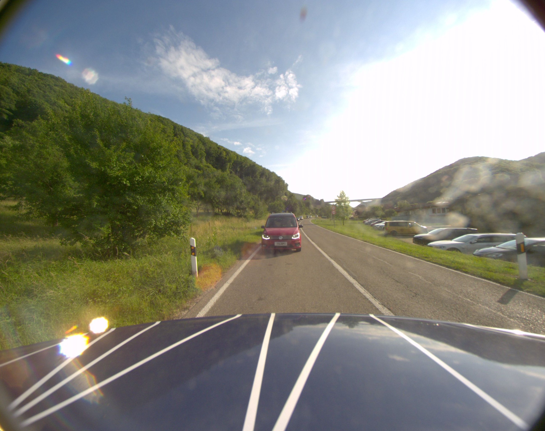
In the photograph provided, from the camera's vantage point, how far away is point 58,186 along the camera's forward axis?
1398cm

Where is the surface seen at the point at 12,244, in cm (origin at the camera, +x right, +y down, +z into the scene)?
(-1357, 137, 994)

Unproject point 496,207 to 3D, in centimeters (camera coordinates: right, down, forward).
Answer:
(2986, -133, 2564)

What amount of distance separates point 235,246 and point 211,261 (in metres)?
2.21

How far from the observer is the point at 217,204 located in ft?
106

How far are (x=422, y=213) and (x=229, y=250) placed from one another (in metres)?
67.2

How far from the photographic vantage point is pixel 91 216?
257 inches

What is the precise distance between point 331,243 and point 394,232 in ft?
60.7

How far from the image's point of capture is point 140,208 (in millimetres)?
6983

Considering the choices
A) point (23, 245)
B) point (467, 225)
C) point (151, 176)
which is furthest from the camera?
point (467, 225)

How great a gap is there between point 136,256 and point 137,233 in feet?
3.31

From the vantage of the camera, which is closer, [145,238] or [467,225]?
[145,238]

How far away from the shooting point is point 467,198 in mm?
31626

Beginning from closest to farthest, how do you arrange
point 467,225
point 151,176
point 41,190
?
point 151,176
point 41,190
point 467,225

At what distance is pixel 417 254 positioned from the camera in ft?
25.7

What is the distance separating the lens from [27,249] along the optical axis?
28.4 feet

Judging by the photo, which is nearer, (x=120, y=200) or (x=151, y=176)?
(x=120, y=200)

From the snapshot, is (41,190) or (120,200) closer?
(120,200)

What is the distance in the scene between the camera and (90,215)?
6.37 metres

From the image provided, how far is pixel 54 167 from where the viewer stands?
13.5 metres

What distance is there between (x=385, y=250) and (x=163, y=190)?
1050 centimetres

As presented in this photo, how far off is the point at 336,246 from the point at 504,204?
106 ft

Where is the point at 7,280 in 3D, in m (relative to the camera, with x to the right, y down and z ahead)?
(-6.51, 1.54, 4.69)
